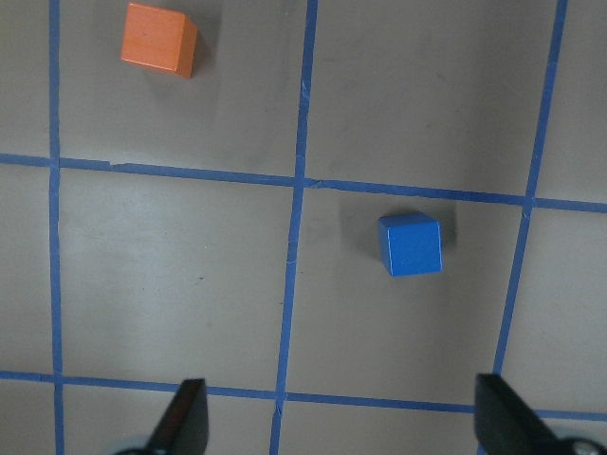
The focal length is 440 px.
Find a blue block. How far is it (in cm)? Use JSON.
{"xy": [410, 237], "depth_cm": 40.5}
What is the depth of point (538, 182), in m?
0.45
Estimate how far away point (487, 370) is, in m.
0.49
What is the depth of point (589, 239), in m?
0.46
